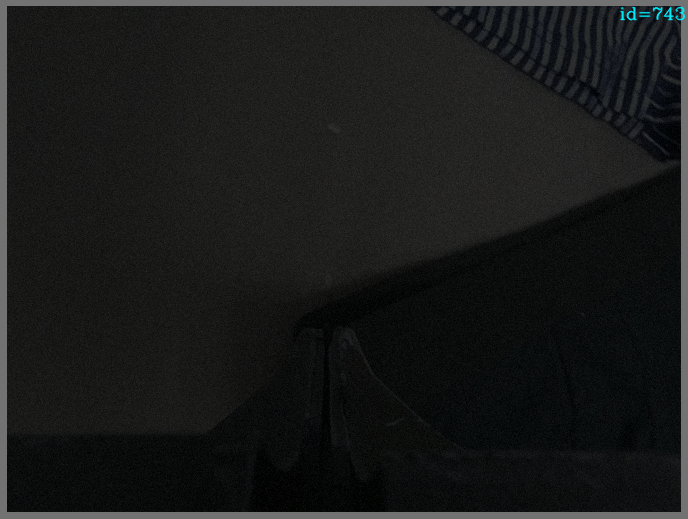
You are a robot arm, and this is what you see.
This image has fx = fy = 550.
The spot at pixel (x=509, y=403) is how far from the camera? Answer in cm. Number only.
24.6
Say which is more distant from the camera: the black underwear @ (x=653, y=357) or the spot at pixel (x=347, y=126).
black underwear @ (x=653, y=357)
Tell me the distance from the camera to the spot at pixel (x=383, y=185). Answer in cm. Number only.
21.1
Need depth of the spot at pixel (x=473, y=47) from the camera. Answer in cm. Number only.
22.4
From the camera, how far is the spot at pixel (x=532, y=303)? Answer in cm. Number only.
24.5
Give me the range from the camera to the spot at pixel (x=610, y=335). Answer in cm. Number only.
27.3
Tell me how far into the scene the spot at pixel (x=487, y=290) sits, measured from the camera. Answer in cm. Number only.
23.3
